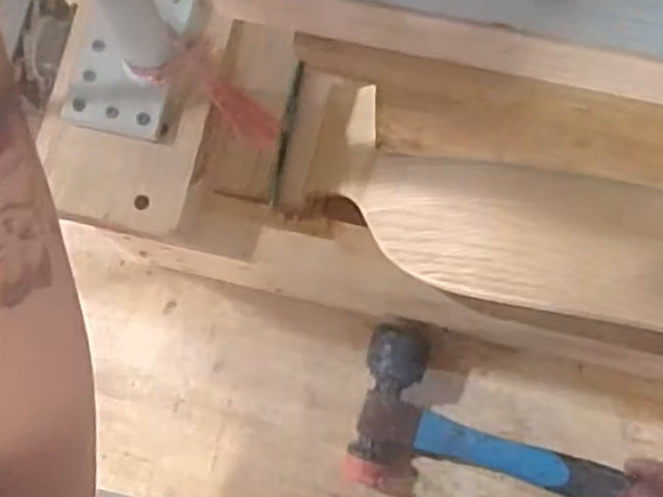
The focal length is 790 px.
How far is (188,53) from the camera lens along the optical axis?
1.620 feet

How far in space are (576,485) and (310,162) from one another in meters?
0.321

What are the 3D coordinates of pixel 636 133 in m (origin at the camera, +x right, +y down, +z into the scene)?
(0.154, -0.058, 0.400)

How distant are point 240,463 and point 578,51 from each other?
1.431 ft

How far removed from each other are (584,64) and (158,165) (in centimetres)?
26.6

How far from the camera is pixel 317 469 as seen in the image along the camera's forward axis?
2.125 feet

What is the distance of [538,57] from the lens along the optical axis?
0.358 m

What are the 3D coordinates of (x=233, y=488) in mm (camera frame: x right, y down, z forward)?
(-79, 195, 641)

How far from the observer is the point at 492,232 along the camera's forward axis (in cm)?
47.2

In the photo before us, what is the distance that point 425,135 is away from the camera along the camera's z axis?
0.474m

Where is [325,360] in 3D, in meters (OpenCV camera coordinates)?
(-0.005, 0.093, 0.656)

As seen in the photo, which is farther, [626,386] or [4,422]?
[626,386]

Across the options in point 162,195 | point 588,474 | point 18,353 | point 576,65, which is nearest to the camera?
point 18,353

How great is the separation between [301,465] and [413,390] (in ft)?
0.365

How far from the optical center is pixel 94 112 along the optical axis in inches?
19.53

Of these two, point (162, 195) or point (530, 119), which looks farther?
point (162, 195)

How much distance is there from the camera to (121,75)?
1.638ft

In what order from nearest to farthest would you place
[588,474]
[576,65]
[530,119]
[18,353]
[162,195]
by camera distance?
[18,353] < [576,65] < [530,119] < [162,195] < [588,474]

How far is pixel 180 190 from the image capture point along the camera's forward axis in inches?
19.65

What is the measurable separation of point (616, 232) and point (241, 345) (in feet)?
1.037

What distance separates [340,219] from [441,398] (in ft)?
0.584

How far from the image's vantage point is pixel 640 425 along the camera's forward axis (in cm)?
65.3
